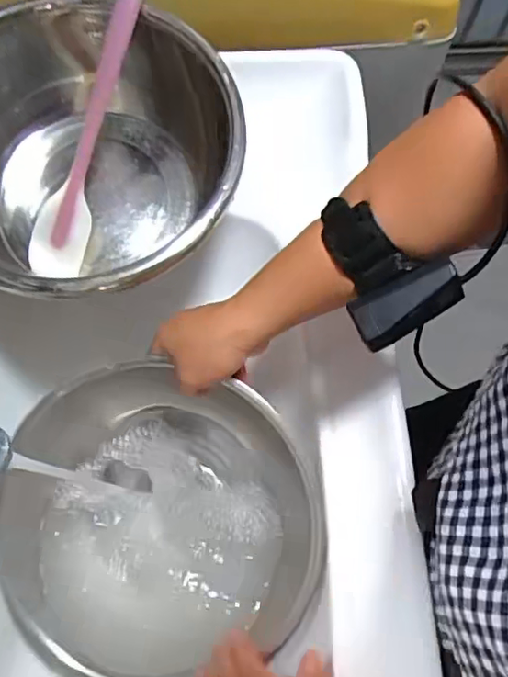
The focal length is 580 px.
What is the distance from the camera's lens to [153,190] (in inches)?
22.47

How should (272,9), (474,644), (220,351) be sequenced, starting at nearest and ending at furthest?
(474,644)
(220,351)
(272,9)

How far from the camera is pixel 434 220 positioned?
36.0cm

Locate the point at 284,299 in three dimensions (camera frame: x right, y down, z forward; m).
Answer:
(0.020, -0.026, 0.402)

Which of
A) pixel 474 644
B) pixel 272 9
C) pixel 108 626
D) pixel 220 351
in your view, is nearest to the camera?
pixel 474 644

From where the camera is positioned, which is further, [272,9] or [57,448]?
[272,9]

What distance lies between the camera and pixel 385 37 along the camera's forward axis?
2.182 feet

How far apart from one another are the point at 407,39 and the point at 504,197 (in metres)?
0.410

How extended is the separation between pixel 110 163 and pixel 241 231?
14.8cm

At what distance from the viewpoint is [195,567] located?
0.492 m

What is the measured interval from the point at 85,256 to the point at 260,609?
1.152ft

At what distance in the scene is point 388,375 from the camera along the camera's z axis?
0.467 meters

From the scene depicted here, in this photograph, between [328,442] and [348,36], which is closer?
[328,442]

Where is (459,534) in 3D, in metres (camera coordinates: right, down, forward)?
(0.108, 0.104, 0.306)

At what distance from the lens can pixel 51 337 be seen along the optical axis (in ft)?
1.837

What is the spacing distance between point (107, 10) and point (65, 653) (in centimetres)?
53.8

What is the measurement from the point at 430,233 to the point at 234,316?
14.1 centimetres

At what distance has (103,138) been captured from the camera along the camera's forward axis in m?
0.575

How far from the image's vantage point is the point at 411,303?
367 millimetres

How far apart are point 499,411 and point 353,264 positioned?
132 mm

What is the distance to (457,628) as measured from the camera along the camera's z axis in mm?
289

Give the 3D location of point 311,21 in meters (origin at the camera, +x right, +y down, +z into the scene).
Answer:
(0.060, -0.338, 0.633)
